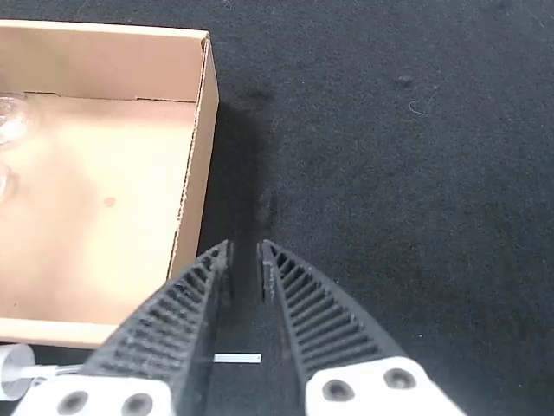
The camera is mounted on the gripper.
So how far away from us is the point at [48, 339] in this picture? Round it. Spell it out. fifteen centimetres
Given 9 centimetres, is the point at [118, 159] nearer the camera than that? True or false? false
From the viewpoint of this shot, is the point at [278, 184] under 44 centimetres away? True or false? true
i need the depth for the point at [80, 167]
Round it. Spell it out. twenty-two centimetres
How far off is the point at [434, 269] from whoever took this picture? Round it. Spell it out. twenty centimetres
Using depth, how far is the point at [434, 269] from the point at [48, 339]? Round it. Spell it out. eighteen centimetres
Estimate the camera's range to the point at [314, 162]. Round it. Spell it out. twenty-three centimetres
